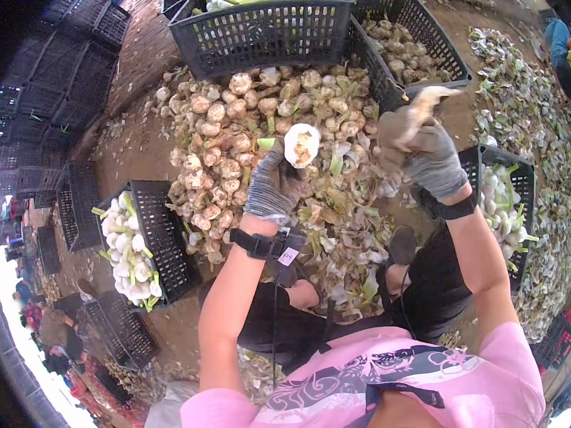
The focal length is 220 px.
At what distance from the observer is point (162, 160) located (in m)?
0.816

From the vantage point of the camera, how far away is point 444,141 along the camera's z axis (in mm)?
175

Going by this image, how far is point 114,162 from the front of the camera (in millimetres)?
899

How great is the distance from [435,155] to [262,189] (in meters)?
0.224

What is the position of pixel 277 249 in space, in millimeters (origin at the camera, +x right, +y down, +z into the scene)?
(-13, 53, 324)

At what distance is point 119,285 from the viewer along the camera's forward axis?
626 mm

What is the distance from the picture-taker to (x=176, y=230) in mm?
792

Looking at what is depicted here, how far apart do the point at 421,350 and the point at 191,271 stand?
2.623 ft

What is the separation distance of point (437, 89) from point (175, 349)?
150.1cm

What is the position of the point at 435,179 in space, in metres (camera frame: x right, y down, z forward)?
(0.177, -0.043, 0.215)

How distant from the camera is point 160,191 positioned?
748 mm

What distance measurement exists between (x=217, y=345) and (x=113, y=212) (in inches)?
26.89

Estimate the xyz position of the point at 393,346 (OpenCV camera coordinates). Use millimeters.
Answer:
(154, 196, 249)

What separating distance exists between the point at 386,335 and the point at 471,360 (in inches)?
9.75

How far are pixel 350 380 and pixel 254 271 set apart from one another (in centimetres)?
20.5

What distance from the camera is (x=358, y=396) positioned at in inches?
7.16

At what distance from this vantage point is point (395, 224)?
670 mm

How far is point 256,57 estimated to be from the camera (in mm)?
559
